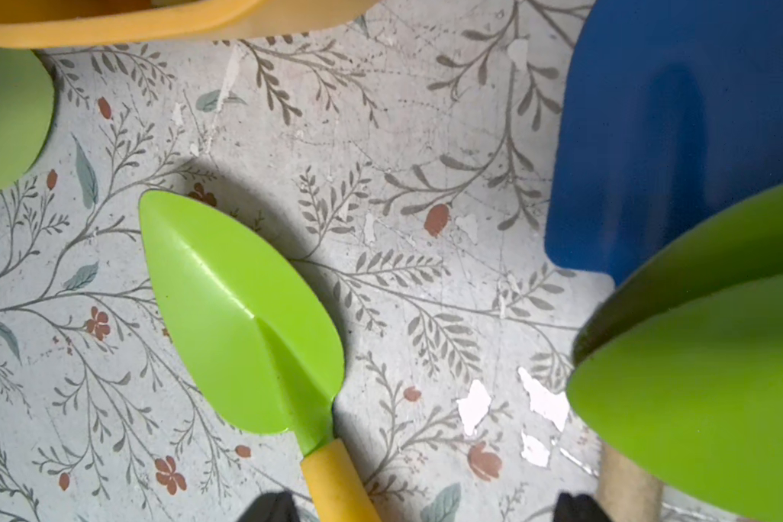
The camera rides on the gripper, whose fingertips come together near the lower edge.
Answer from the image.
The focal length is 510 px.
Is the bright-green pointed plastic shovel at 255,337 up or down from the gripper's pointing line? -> down
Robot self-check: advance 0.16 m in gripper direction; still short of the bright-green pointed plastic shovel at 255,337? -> no
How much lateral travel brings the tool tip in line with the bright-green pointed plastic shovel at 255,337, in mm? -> left by 71
